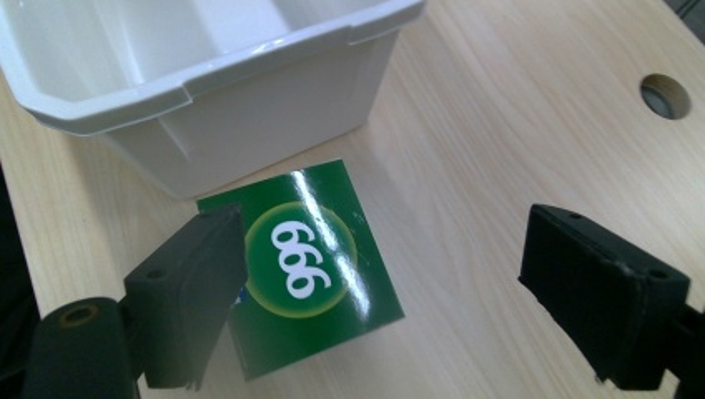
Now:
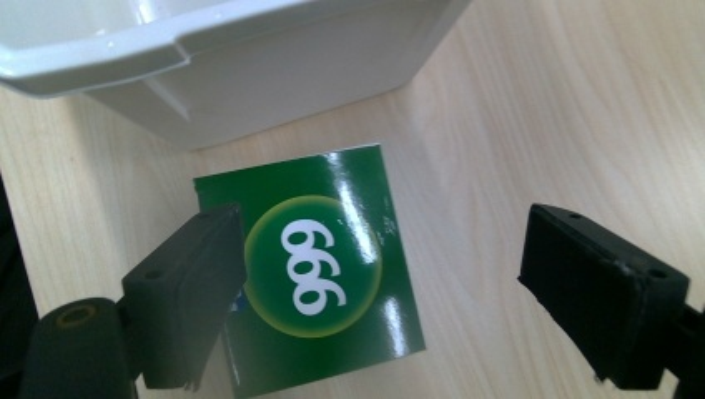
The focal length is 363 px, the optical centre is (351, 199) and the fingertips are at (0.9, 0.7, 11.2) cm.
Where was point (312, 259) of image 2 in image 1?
[298, 252]
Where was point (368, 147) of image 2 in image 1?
[333, 161]
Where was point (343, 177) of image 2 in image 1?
[316, 185]
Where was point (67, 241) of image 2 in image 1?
[80, 292]
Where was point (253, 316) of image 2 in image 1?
[254, 305]
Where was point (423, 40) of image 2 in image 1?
[366, 79]
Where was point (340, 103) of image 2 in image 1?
[310, 145]
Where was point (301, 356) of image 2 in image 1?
[297, 335]
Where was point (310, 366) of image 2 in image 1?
[304, 343]
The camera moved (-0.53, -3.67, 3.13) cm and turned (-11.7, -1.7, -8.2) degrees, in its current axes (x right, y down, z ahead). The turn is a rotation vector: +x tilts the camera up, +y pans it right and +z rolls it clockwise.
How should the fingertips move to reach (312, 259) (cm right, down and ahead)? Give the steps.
Match in image 1: (298, 252)
Lens distortion: small
Corrected for the turn = (298, 252) rotated by (11.7, 1.7, 8.2) degrees = (308, 170)
Parallax in y = 170 − 259 = -89 px
Pixels from centre = 170 − 199 = -29 px
Depth = (focal length × move down − pixels from centre × move ahead) / parallax = (363 × (-3.67) − (-29) × 3.13) / (-89) = (-1332.21 − (-90.77)) / (-89) = -1241.44 / (-89) = 13.9 cm
Right of the camera = (x − centre x) × depth / focal length = (312 − 351) × 13.9 / 363 = -1.5 cm
Down from the camera = (y − centre y) × depth / focal length = (259 − 199) × 13.9 / 363 = 2.3 cm
From the fingertips = (right, down, depth) − fingertips = (-1.5, 2.3, 13.9) − (0.9, 0.7, 11.2) = (-2.4, 1.6, 2.7) cm
Between the fingers? no
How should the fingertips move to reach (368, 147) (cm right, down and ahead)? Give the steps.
Match in image 1: (333, 161)
Lens distortion: small
Corrected for the turn = (333, 161) rotated by (11.7, 1.7, 8.2) degrees = (355, 82)
Parallax in y = 82 − 147 = -65 px
Pixels from centre = 82 − 199 = -117 px
Depth = (focal length × move down − pixels from centre × move ahead) / parallax = (363 × (-3.67) − (-117) × 3.13) / (-65) = (-1332.21 − (-366.21)) / (-65) = -966 / (-65) = 14.9 cm
Right of the camera = (x − centre x) × depth / focal length = (368 − 351) × 14.9 / 363 = 0.7 cm
Down from the camera = (y − centre y) × depth / focal length = (147 − 199) × 14.9 / 363 = -2.1 cm
From the fingertips = (right, down, depth) − fingertips = (0.7, -2.1, 14.9) − (0.9, 0.7, 11.2) = (-0.2, -2.8, 3.7) cm
Between the fingers? no
